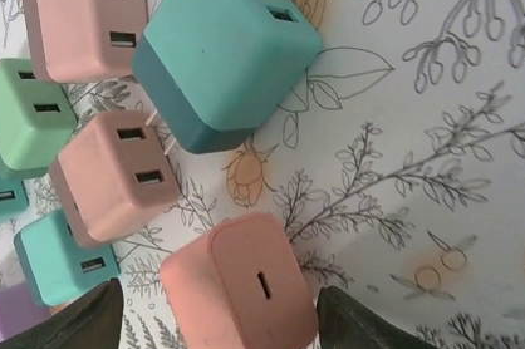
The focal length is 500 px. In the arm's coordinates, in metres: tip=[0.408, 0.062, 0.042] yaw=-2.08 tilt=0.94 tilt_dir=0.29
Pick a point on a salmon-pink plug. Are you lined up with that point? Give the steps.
Salmon-pink plug: at (241, 288)
Going straight down, the gripper lands at: (219, 294)
Error right in the picture: about 0.015 m
Error up in the picture: about 0.008 m
Picture right, in the arm's axes = (cos(yaw), sin(yaw)) = (cos(-2.08), sin(-2.08)) = (-0.487, -0.873)
Picture up, in the arm's axes = (-sin(yaw), cos(yaw)) = (0.873, -0.487)
Move = error right * picture right + error up * picture up = 0.015 * (-0.487, -0.873) + 0.008 * (0.873, -0.487) = (0.000, -0.017) m
New position = tip + move = (0.408, 0.062) + (0.000, -0.017) = (0.408, 0.045) m
Distance to move = sqrt(0.000^2 + (-0.017)^2) = 0.017 m
Lined up (within 0.02 m)? 0.017 < 0.02, so yes
